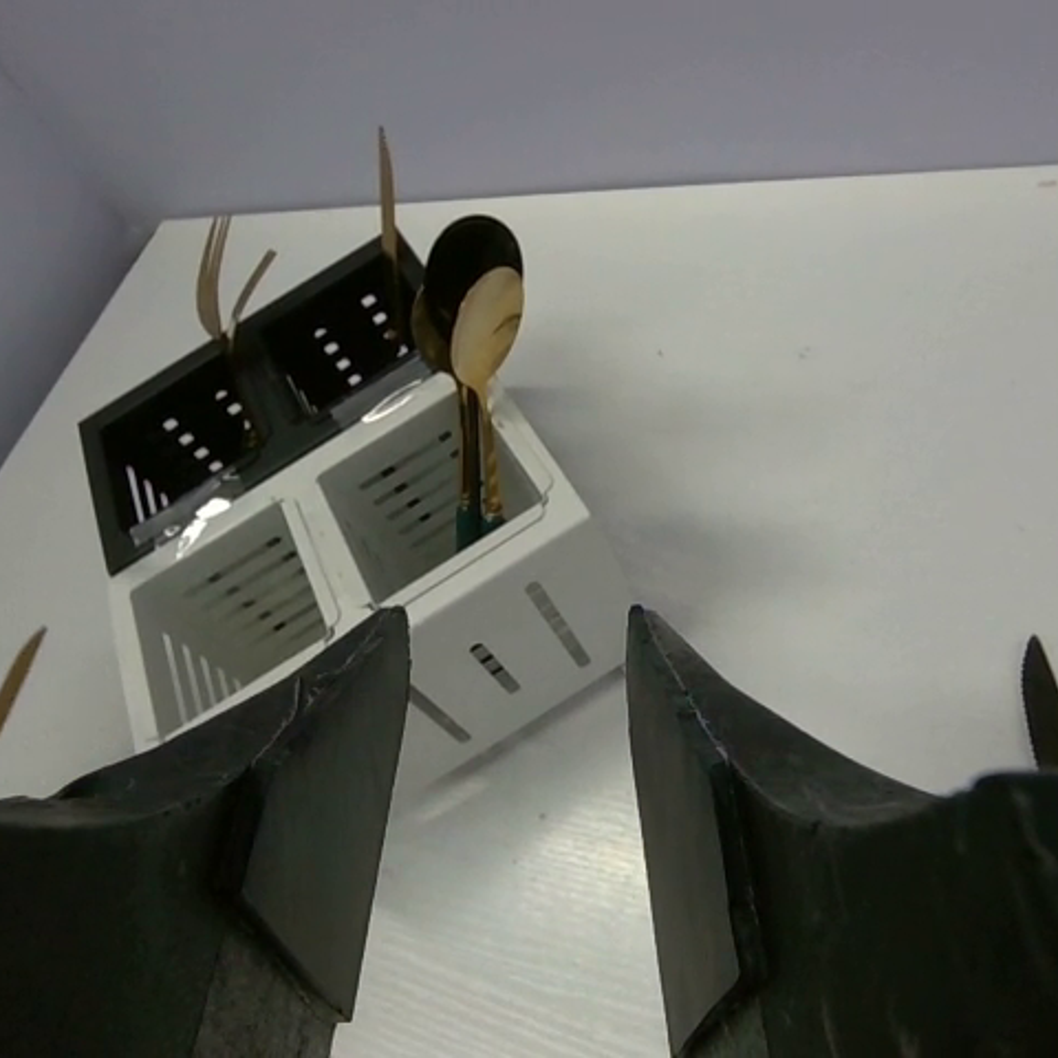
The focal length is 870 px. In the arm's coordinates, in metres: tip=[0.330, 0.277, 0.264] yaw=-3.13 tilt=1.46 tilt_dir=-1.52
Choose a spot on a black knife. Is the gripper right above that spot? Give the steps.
Black knife: pixel (1048, 721)
Where the gripper would land: (736, 896)
Error right in the image ≈ 0.131 m
Error up in the image ≈ 0.057 m
Image right, in the arm's axes = (cos(yaw), sin(yaw)) = (cos(-3.13), sin(-3.13)) = (-1.000, -0.012)
Image up, in the arm's axes = (-sin(yaw), cos(yaw)) = (0.012, -1.000)
Move = error right * image right + error up * image up = 0.131 * (-1.000, -0.012) + 0.057 * (0.012, -1.000) = (-0.130, -0.059) m
Goal = tip + move = (0.330, 0.277) + (-0.130, -0.059) = (0.200, 0.218) m
Length of the move = sqrt((-0.130)^2 + (-0.059)^2) = 0.143 m
Lined up (within 0.02 m)? 0.143 >= 0.02, so no
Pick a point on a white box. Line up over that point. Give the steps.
White box: pixel (338, 538)
Where the gripper would land: (736, 896)
Error right in the image ≈ -0.120 m
Error up in the image ≈ 0.112 m
Image right, in the arm's axes = (cos(yaw), sin(yaw)) = (cos(-3.13), sin(-3.13)) = (-1.000, -0.012)
Image up, in the arm's axes = (-sin(yaw), cos(yaw)) = (0.012, -1.000)
Move = error right * image right + error up * image up = -0.120 * (-1.000, -0.012) + 0.112 * (0.012, -1.000) = (0.121, -0.111) m
Goal = tip + move = (0.330, 0.277) + (0.121, -0.111) = (0.451, 0.166) m
Length of the move = sqrt(0.121^2 + (-0.111)^2) = 0.164 m
Already lined up (within 0.02 m)? 0.164 >= 0.02, so no
